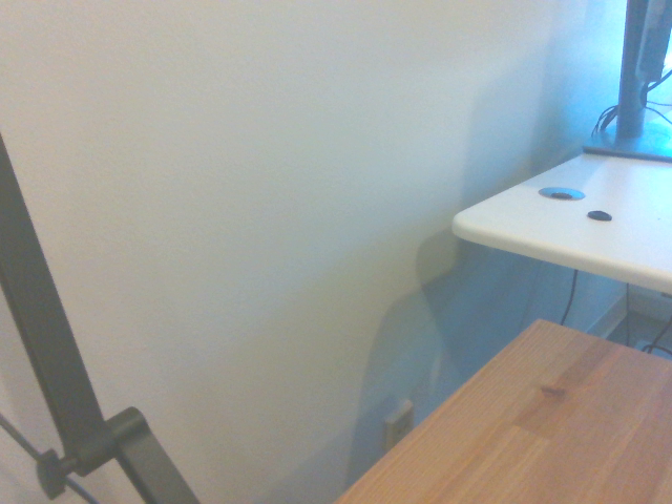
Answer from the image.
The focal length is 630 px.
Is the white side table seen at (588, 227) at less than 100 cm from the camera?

Yes.

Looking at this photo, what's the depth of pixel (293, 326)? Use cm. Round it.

80

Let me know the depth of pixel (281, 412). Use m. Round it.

0.83

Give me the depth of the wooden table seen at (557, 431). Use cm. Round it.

50

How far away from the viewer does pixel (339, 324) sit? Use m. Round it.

0.87

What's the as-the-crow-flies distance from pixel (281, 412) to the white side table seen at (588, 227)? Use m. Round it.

0.47

